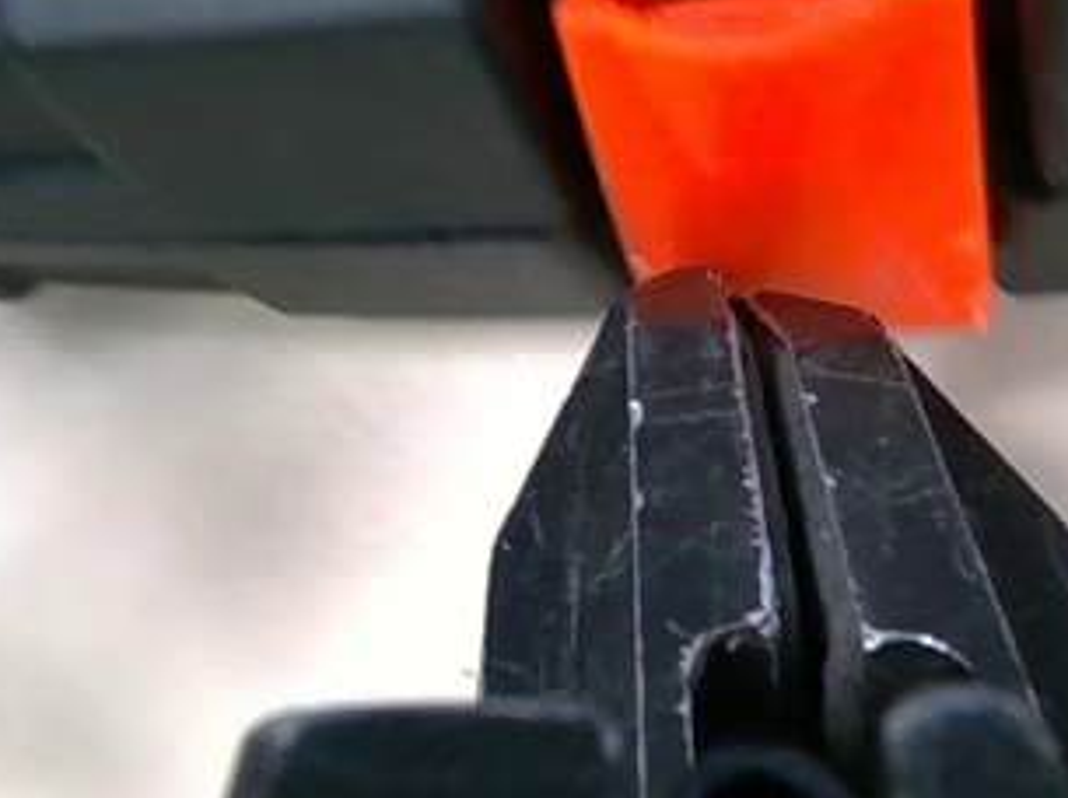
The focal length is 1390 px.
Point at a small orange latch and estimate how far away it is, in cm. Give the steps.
Location: (786, 117)
Edge pixels: (587, 133), (981, 105)
Size in the image = sqrt((981 - 587)^2 + (133 - 105)^2) = 395 px
Physical size: about 2.6 cm
Depth = focal length * physical size / size in the image = 1390 * 2.6 / 395 = 9.1 cm
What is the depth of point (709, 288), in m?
0.104
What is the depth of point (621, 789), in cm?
5.7
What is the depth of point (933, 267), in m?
0.101
